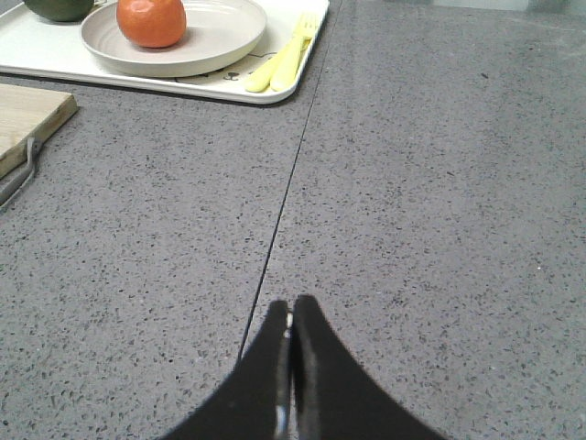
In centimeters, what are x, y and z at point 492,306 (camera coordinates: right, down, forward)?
(12.1, 5.8, 27.2)

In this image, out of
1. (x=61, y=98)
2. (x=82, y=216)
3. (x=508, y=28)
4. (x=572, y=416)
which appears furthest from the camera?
(x=508, y=28)

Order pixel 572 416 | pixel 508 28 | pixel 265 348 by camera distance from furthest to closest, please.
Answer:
1. pixel 508 28
2. pixel 572 416
3. pixel 265 348

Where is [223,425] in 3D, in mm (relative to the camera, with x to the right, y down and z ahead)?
(-9, 30, 64)

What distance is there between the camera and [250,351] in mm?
87

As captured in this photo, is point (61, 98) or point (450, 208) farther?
point (61, 98)

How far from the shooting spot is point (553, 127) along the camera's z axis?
407 millimetres

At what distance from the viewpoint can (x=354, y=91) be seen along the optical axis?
1.481ft

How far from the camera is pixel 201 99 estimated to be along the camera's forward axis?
1.448 ft

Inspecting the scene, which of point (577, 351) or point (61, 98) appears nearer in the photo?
point (577, 351)

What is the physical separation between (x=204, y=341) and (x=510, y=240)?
213 millimetres

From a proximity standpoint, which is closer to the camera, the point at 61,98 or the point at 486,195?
the point at 486,195

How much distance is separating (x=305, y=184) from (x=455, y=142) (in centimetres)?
14.2

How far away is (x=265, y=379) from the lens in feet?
0.252

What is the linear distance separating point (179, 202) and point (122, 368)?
0.419ft

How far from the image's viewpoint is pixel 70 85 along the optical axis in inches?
18.07

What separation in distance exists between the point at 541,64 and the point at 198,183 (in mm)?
396

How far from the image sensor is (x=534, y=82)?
1.525 ft

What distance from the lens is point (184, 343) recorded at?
25.7 centimetres

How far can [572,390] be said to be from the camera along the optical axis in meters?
0.236

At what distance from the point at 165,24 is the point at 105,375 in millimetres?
361

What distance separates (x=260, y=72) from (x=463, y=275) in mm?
283

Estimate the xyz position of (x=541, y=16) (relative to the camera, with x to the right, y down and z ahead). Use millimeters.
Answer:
(324, -248, 586)
